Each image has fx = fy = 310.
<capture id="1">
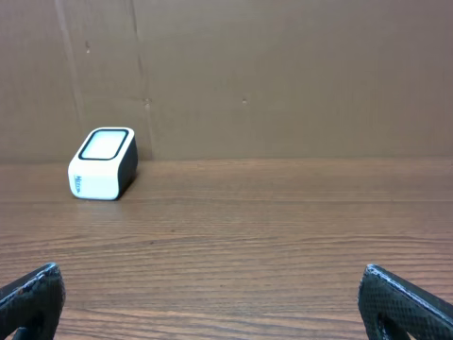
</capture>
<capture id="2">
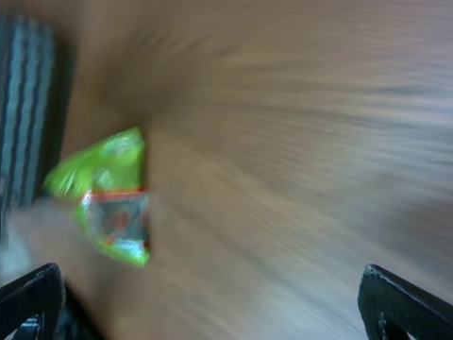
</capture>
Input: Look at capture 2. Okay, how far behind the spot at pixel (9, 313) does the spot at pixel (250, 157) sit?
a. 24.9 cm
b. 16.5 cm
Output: a
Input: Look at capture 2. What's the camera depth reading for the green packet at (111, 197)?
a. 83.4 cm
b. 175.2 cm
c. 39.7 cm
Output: c
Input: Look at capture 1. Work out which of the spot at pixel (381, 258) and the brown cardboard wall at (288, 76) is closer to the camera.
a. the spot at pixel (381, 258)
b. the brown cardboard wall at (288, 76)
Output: a
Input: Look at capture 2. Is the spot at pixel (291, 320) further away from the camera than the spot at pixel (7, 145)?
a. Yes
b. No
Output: b
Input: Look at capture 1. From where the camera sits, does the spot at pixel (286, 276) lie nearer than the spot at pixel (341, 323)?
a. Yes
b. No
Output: b
